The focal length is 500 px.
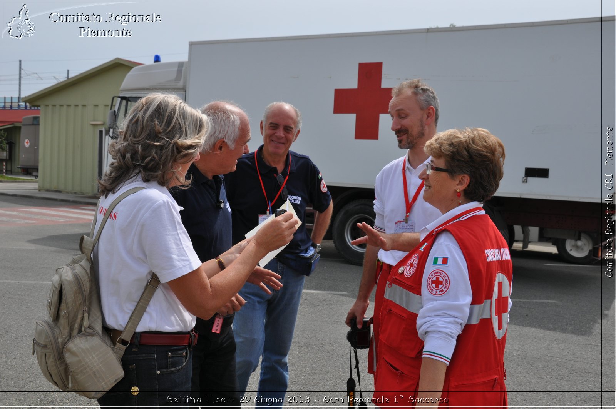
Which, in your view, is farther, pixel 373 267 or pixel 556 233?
pixel 556 233

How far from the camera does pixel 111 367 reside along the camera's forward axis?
5.11 ft

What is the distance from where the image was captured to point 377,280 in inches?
107

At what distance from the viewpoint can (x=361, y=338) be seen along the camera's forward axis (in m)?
2.66

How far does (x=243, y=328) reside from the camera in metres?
2.82

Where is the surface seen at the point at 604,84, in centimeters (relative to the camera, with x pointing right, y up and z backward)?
(389, 158, -660)

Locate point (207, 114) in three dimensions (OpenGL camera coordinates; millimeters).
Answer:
(-482, 431, -2414)

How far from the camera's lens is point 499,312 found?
1695 millimetres

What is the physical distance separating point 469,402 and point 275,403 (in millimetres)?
1584

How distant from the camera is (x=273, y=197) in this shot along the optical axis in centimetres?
308

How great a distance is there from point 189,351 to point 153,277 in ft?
1.10

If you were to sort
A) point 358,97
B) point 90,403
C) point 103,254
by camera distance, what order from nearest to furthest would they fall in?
point 103,254 < point 90,403 < point 358,97

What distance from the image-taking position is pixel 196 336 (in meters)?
1.85

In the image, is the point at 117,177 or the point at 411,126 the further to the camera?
the point at 411,126

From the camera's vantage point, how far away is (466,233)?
5.47 feet

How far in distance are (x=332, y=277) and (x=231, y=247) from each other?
16.6ft

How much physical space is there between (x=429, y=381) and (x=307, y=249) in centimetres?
163

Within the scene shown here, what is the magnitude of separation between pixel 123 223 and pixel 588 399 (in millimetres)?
3624

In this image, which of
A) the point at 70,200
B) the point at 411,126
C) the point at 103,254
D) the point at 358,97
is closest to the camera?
the point at 103,254

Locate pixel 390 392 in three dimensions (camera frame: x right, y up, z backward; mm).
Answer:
(283, -647, -1730)

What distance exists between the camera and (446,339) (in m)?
1.58

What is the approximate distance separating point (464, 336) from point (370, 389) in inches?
88.7
